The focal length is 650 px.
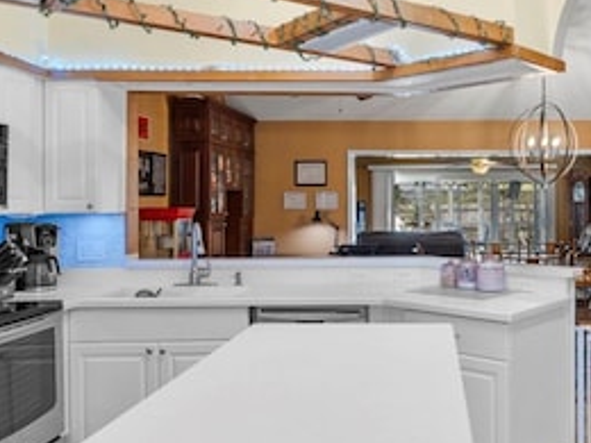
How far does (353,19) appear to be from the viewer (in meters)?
2.40

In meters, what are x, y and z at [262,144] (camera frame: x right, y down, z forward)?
(-0.35, -1.01, 8.82)

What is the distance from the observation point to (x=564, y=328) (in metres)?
3.14

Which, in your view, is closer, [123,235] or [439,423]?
[439,423]

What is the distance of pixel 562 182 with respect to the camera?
1108 cm

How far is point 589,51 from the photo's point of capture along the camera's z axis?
6401mm

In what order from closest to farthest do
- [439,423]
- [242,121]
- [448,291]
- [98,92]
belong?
[439,423], [448,291], [98,92], [242,121]

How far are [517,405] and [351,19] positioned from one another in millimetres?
1771

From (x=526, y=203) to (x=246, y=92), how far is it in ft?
27.9

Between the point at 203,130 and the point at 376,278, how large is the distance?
3360mm

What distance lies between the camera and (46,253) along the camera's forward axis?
3.98m

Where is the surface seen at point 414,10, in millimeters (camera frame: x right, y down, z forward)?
(449, -776, 2366)

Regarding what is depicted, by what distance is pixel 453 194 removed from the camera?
1148cm

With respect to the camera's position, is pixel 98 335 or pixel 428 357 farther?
pixel 98 335

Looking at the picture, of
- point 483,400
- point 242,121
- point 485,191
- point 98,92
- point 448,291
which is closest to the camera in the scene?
point 483,400

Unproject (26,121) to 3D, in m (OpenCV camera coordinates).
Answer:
(-1.34, -0.52, 3.75)

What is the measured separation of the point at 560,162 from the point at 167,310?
410cm

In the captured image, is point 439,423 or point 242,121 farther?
point 242,121

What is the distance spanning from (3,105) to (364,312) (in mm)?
2037

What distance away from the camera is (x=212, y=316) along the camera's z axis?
343 centimetres

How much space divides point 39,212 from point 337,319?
1662mm

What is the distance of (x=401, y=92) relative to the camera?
3.79 metres

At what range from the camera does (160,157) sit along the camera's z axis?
4.63m
